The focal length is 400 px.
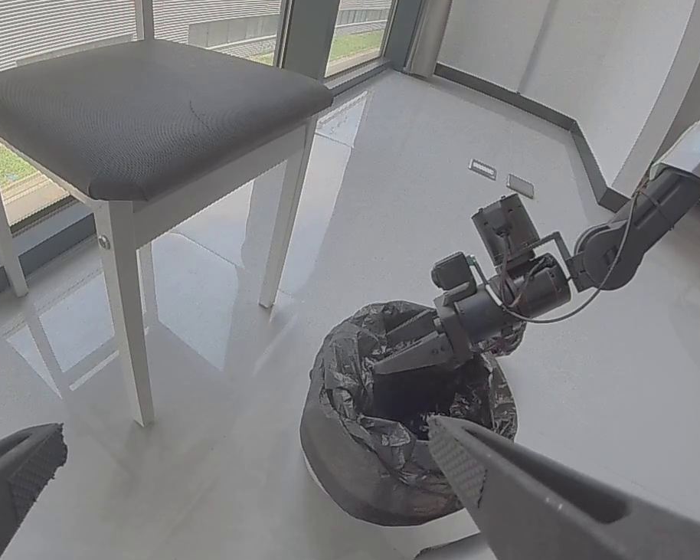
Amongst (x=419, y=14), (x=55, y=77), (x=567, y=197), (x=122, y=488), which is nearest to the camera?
(x=55, y=77)

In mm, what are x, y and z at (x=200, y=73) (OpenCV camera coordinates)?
(-180, -263, 435)

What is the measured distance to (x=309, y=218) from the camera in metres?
1.033

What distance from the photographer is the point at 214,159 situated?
329mm

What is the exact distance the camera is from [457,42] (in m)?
2.424

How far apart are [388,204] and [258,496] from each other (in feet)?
2.919

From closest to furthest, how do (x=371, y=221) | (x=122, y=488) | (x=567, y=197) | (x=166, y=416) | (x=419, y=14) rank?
(x=122, y=488) < (x=166, y=416) < (x=371, y=221) < (x=567, y=197) < (x=419, y=14)

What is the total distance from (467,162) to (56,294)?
1530 mm

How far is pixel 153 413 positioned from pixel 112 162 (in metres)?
0.409

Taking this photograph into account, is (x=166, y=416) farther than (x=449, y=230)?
No

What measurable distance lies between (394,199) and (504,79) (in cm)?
189.3

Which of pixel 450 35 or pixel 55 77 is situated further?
pixel 450 35

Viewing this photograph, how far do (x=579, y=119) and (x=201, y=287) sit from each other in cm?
265.1

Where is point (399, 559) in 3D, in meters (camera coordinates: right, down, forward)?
(0.090, 0.396, 0.522)

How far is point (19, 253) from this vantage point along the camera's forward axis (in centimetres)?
55.9

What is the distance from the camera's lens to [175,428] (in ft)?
1.786

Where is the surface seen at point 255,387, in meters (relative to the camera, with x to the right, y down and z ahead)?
(-0.152, 0.182, 0.645)

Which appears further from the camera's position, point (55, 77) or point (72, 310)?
point (72, 310)

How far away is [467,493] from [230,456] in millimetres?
543

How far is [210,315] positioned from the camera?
28.18 inches

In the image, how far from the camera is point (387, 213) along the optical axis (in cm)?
115.3

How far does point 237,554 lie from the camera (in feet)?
1.501

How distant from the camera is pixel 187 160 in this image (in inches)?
11.96
